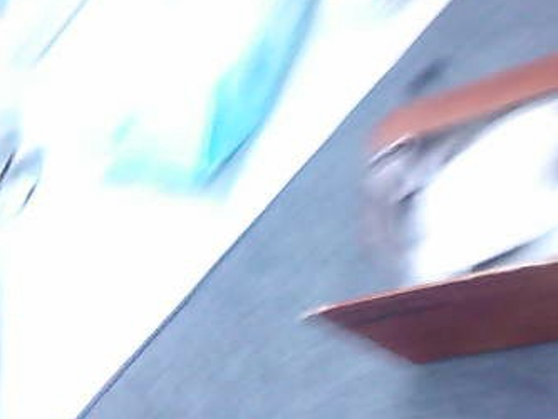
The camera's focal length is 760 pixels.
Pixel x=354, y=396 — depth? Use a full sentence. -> Along the camera's viewing axis, pixel x=354, y=396 is 27.1 cm out.
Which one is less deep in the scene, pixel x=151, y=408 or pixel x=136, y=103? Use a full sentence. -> Depth-wise, of pixel x=151, y=408 and pixel x=136, y=103, the nearer is pixel x=151, y=408.
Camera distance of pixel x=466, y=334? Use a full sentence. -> The distance from the camera to pixel x=466, y=334 is 22.8 cm.
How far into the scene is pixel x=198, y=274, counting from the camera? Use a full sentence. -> From the lens, pixel x=198, y=274 is about 38.8 cm away.
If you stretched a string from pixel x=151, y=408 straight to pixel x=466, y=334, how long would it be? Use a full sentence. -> The real-world distance between pixel x=151, y=408 and pixel x=466, y=334 is approximately 15.4 cm.
